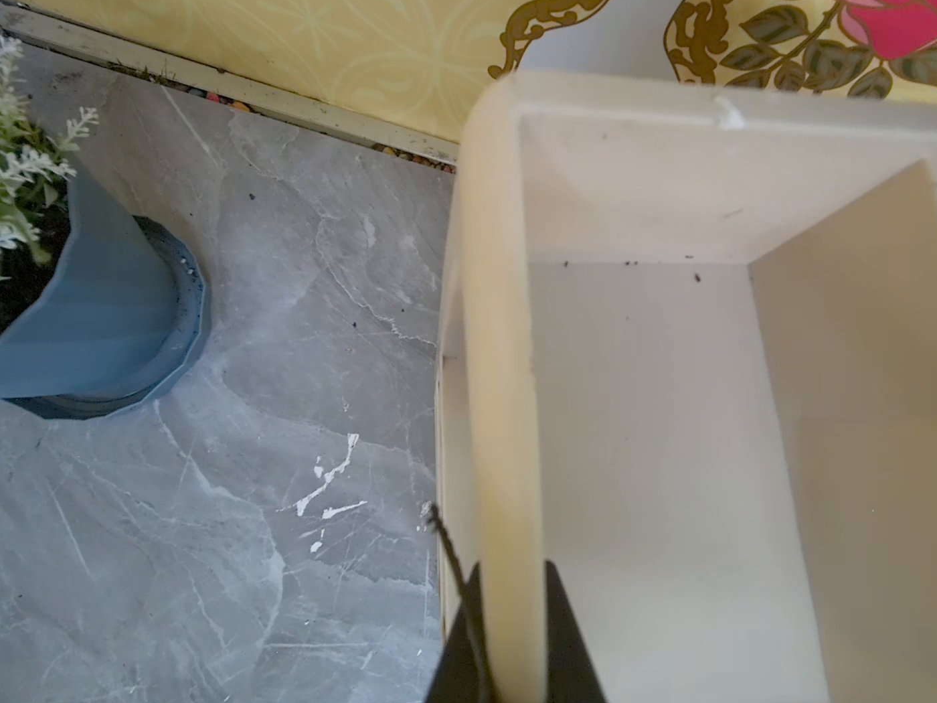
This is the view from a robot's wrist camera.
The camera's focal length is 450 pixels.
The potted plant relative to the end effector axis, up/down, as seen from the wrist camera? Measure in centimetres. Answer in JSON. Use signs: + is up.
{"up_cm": 1.1}
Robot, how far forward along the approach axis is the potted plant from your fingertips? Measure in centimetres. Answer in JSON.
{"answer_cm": 12.1}
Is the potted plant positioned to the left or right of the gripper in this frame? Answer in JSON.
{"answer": "left"}
